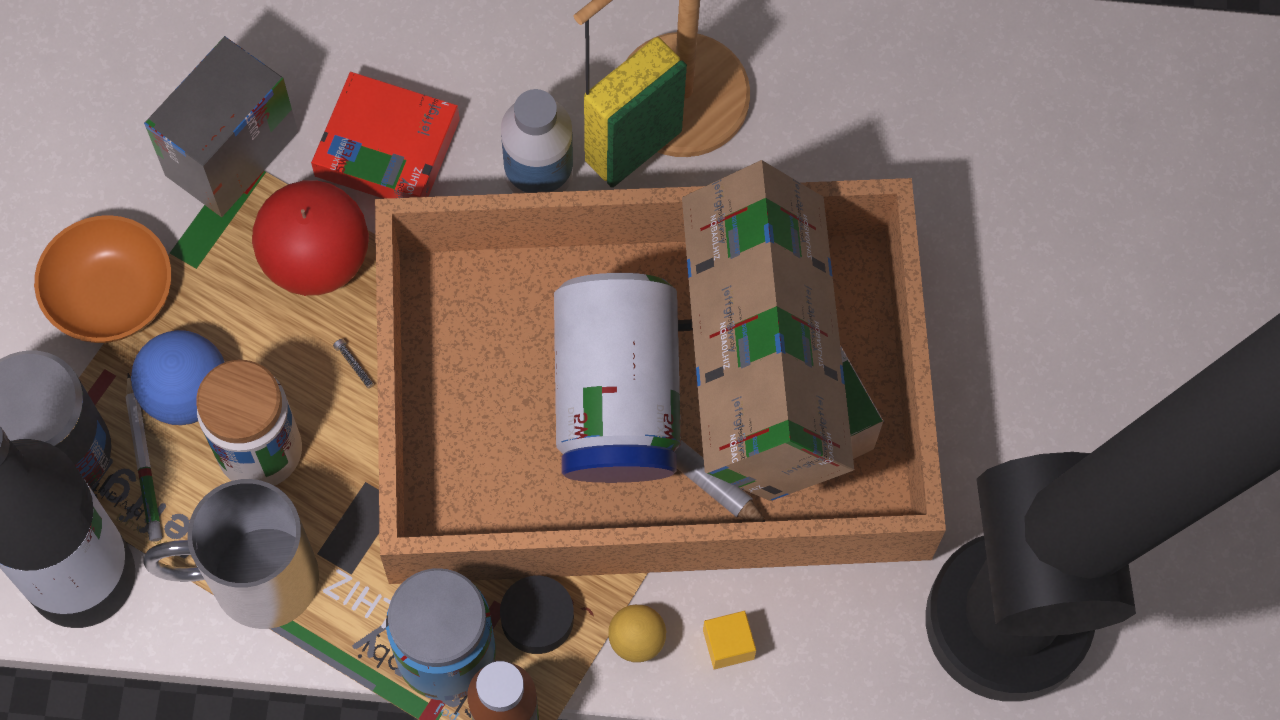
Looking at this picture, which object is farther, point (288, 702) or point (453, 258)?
point (288, 702)

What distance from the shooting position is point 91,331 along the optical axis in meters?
1.746

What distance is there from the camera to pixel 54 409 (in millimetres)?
1619

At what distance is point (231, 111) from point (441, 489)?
305 millimetres

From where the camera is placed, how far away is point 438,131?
178.9cm

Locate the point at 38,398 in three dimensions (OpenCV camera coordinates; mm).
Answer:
(-401, 26, 1622)

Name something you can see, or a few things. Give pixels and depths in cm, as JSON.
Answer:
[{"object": "bowl", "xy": [102, 279], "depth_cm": 176.6}, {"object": "sponge", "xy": [634, 111], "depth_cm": 167.9}]

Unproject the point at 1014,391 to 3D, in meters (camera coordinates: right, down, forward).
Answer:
(0.270, 0.023, 1.754)

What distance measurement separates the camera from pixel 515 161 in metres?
1.743

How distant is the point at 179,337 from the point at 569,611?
332mm

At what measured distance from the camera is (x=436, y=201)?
171.4cm

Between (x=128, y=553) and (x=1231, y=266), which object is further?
(x=1231, y=266)

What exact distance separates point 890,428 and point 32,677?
3.909ft

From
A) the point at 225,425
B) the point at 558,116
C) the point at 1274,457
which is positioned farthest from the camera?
the point at 558,116

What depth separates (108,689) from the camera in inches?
100.49

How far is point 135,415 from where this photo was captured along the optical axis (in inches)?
67.93

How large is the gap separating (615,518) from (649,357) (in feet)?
0.452

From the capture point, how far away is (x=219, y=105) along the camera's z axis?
1.719 meters
